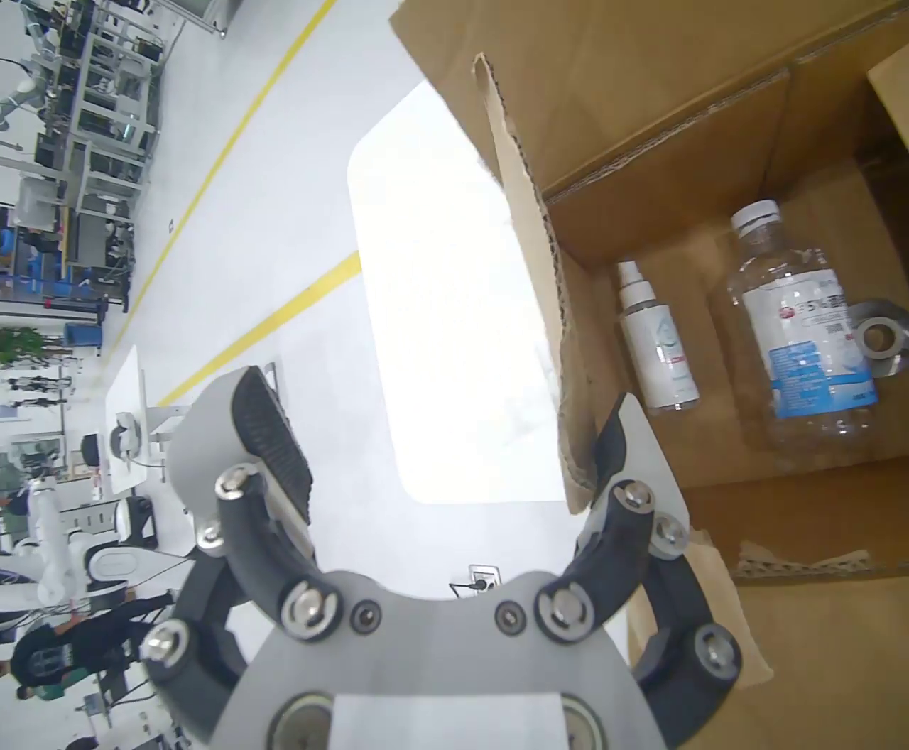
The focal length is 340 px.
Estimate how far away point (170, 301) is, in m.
2.867
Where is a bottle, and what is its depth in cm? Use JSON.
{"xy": [657, 355], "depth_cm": 27.6}
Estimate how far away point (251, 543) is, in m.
0.066
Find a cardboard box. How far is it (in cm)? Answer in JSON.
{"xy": [645, 121], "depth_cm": 17.0}
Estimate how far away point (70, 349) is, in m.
4.506
